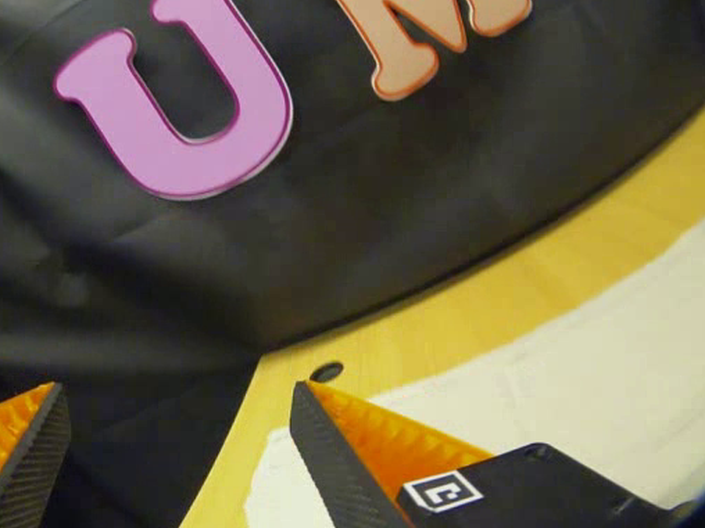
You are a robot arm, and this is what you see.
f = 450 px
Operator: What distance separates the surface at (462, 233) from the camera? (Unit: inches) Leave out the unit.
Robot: 26.5
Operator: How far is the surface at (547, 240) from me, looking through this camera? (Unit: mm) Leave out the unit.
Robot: 689
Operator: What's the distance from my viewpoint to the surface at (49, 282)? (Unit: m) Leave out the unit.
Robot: 0.557
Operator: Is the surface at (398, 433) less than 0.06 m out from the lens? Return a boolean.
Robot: false
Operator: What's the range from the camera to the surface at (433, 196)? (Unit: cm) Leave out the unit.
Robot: 62.5
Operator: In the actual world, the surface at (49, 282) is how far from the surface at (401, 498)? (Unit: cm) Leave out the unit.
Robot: 65.9
